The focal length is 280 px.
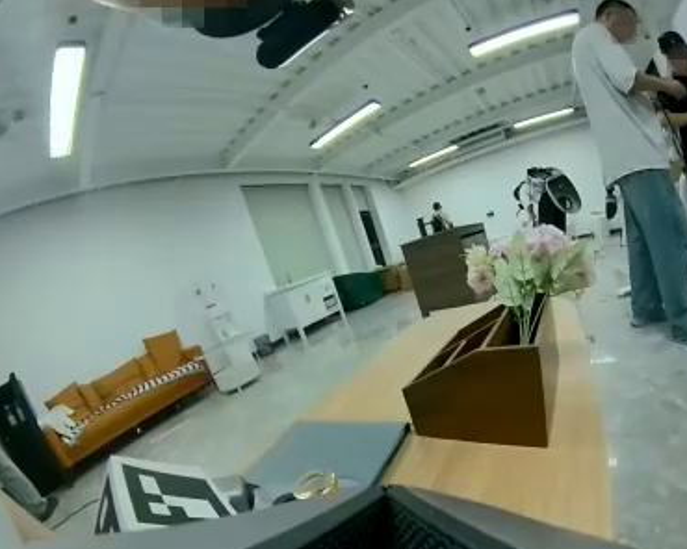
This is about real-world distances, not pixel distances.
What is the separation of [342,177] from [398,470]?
5.601 meters

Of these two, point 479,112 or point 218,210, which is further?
point 479,112

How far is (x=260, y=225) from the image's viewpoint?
4.244 m

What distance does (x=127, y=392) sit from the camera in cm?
231.9

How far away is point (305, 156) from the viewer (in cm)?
478.8

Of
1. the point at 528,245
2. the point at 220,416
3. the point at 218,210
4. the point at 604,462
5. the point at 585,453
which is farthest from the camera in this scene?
the point at 218,210

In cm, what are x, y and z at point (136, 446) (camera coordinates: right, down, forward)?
(-186.5, 133.3, 188.4)

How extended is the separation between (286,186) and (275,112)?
169.7 centimetres

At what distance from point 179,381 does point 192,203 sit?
2267 mm

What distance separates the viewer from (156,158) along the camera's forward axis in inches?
125.12

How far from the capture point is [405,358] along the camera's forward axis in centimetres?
60.6

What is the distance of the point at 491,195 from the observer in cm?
499.5

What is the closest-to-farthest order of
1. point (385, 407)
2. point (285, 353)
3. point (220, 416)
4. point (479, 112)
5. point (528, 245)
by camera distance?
point (528, 245)
point (385, 407)
point (220, 416)
point (285, 353)
point (479, 112)

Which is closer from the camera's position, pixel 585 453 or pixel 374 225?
pixel 585 453

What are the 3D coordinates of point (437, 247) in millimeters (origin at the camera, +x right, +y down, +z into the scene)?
(637, -202, 1901)

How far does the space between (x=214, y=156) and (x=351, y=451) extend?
14.020 ft

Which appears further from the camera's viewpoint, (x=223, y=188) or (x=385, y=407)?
(x=223, y=188)

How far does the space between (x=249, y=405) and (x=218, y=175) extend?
325.2 centimetres

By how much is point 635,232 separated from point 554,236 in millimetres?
1284

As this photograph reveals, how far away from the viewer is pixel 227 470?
113.8cm

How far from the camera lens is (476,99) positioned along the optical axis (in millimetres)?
3899

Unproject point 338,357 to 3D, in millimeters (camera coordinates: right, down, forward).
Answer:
(-51, 715, 2386)

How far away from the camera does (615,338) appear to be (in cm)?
97.0
